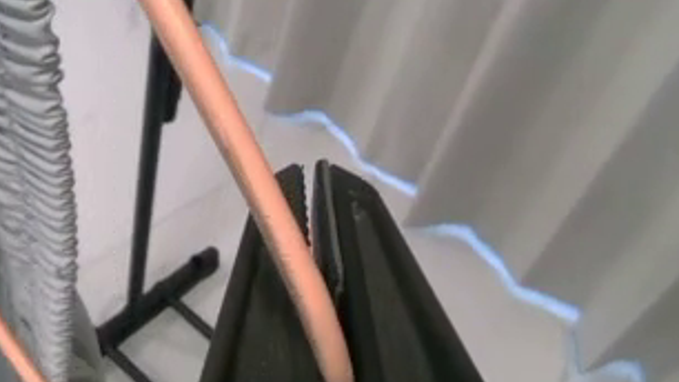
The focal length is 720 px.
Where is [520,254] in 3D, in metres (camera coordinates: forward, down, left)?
(1.446, 0.124, -0.345)

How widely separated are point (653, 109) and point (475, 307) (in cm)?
48.4

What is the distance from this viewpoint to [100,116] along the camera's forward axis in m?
1.488

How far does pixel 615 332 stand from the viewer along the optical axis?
1319mm

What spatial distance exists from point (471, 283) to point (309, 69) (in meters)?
0.562

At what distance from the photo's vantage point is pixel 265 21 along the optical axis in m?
1.612

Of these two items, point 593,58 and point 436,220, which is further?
point 436,220

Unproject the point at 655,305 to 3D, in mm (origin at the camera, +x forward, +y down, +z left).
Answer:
(1243, 189, -514)

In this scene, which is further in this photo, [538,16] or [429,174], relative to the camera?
[429,174]

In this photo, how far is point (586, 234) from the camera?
134.0cm

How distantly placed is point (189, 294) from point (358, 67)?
0.602 metres

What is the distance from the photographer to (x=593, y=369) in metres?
1.370

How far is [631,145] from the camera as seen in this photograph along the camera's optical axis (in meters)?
1.208

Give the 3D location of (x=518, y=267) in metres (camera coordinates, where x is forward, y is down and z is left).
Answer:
(1.459, 0.151, -0.345)

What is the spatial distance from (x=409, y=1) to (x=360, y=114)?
0.290m

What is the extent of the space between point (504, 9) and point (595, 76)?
181 mm

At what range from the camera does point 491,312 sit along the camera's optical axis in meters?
1.420

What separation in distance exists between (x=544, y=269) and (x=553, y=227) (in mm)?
104

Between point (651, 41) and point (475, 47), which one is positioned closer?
point (651, 41)

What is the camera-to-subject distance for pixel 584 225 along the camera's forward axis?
1330 millimetres

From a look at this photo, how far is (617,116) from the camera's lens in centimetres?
120.4
